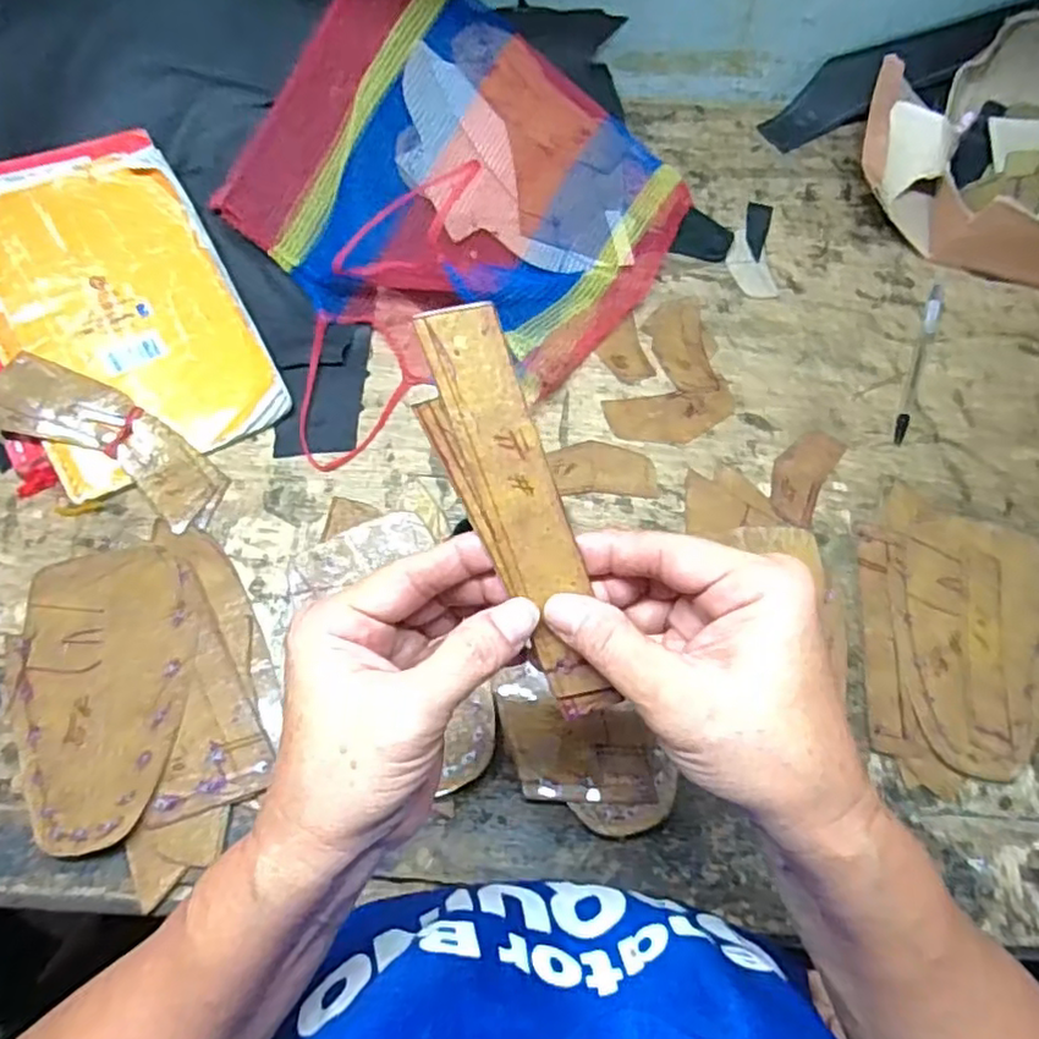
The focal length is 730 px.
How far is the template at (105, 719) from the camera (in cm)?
41.3
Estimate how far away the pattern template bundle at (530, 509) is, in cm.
24.5
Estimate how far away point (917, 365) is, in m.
0.513
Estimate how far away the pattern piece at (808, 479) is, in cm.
48.7
